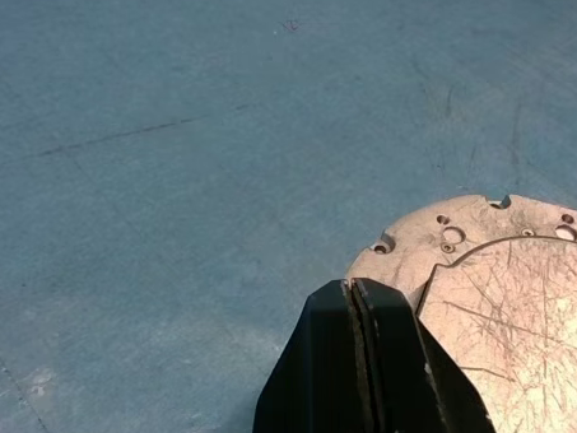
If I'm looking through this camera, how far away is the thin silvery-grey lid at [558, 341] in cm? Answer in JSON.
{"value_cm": 9.4}
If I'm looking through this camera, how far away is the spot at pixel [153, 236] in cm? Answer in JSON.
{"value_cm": 14.5}
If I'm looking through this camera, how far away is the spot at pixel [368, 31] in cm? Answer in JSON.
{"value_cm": 23.5}
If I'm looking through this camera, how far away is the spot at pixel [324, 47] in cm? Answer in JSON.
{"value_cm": 21.9}
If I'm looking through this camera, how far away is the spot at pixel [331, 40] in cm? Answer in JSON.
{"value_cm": 22.5}
